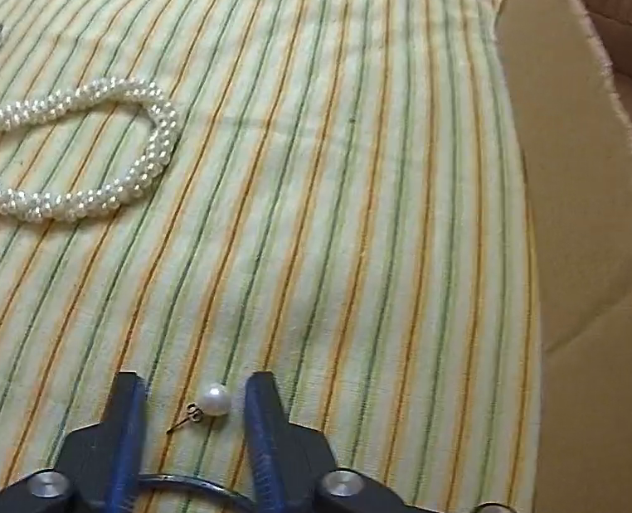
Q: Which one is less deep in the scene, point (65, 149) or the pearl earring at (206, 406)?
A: The pearl earring at (206, 406) is the nearer one.
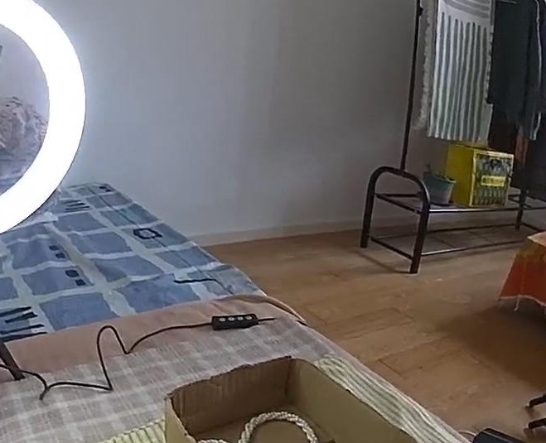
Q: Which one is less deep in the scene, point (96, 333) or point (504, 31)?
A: Point (96, 333) is the nearer one.
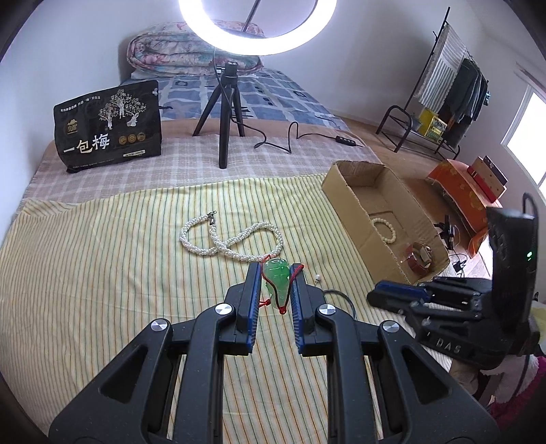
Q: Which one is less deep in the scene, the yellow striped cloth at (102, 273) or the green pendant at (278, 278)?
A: The green pendant is the nearer one.
